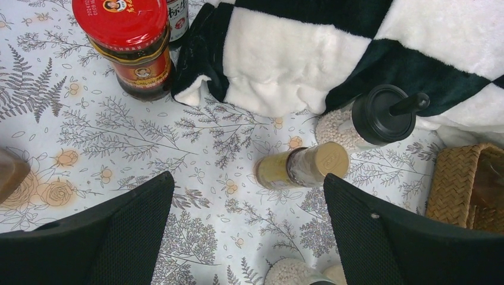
Relative to the gripper, how far over to the left or right is the wicker tray at pixel (450, 210)?
[A] 265 millimetres left
[B] 265 millimetres right
[B] 265 millimetres right
How far to go forward till I'm level with the wicker tray at pixel (450, 210)?
[A] 145 millimetres
[B] 32 millimetres
[C] 68 millimetres
[C] 68 millimetres
